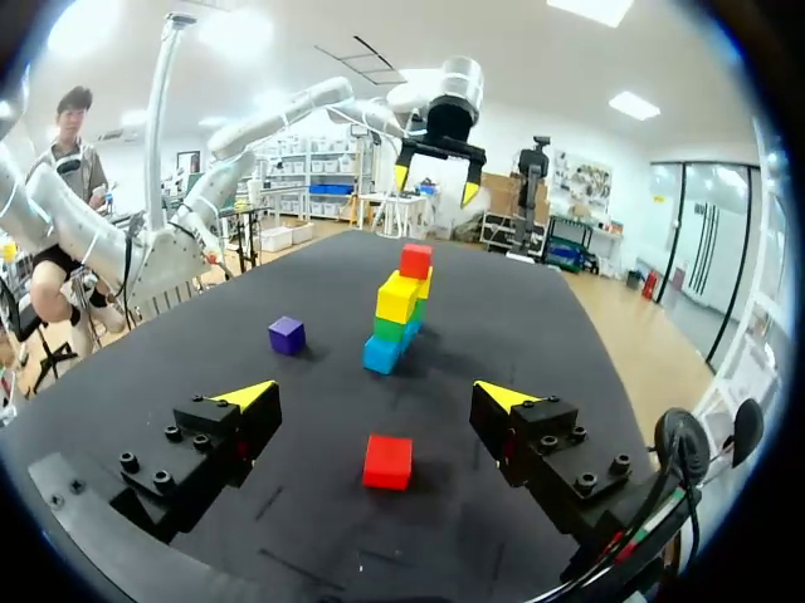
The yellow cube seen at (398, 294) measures 3.4 centimeters across.
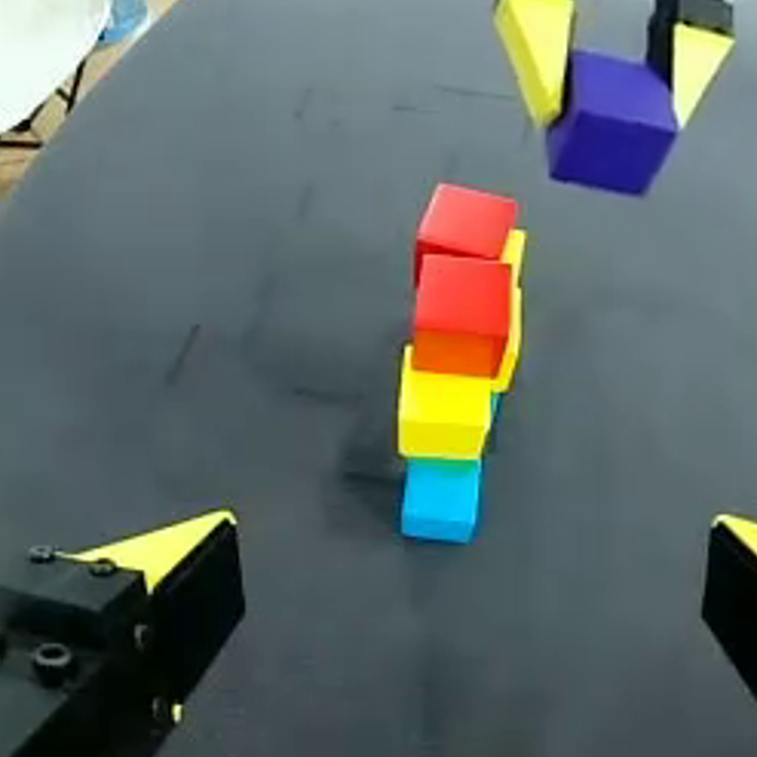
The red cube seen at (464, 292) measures 3.0 centimeters across.
